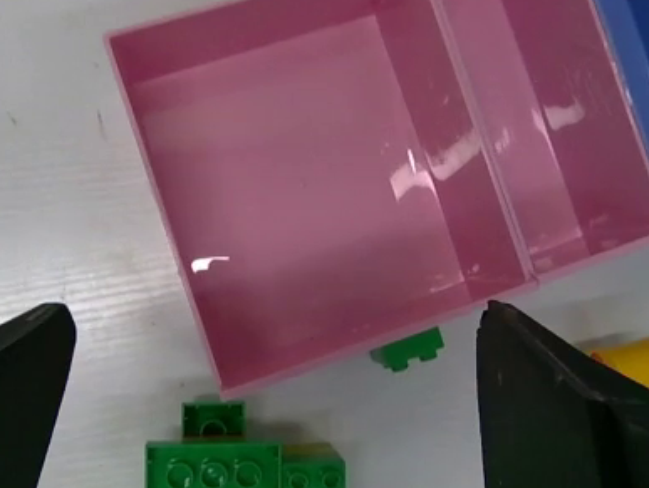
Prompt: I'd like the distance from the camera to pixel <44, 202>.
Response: 13.3 inches

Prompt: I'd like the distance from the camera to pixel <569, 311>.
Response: 15.1 inches

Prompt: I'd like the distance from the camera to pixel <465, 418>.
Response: 14.5 inches

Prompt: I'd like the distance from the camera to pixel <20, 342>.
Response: 4.6 inches

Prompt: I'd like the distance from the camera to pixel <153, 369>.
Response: 13.4 inches

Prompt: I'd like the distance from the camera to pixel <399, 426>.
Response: 14.2 inches

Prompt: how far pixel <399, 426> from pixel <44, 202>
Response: 8.9 inches

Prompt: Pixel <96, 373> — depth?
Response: 13.2 inches

